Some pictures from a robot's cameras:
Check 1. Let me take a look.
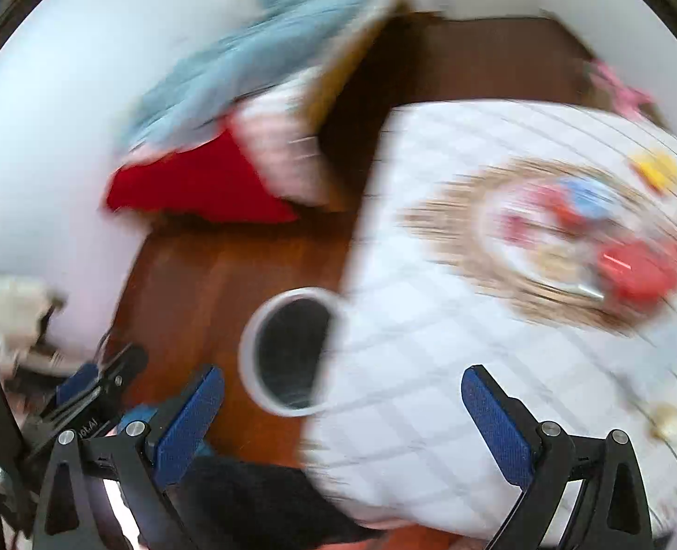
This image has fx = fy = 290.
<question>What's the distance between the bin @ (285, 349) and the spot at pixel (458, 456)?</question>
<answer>0.505 meters</answer>
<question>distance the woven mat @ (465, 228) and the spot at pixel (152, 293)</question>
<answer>1.649 meters</answer>
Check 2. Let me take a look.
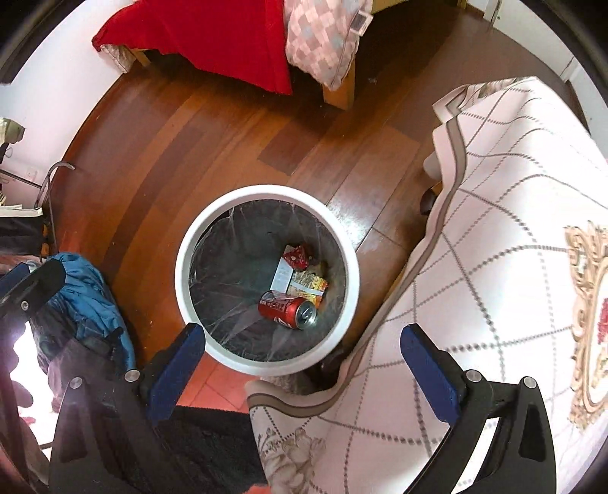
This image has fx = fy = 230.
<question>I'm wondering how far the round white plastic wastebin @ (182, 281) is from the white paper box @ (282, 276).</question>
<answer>0.247 meters</answer>
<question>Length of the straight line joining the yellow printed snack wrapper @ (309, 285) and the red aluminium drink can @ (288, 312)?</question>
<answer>0.086 meters</answer>
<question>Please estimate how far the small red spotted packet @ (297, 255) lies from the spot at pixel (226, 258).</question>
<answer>0.155 meters</answer>
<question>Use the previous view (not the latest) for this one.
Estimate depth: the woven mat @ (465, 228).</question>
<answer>0.292 meters</answer>
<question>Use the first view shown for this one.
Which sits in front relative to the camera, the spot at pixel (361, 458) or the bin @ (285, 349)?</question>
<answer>the spot at pixel (361, 458)</answer>
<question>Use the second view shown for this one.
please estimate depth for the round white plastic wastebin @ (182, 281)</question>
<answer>0.299 meters</answer>
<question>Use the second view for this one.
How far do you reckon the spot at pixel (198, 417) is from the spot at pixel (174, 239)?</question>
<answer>0.503 meters</answer>
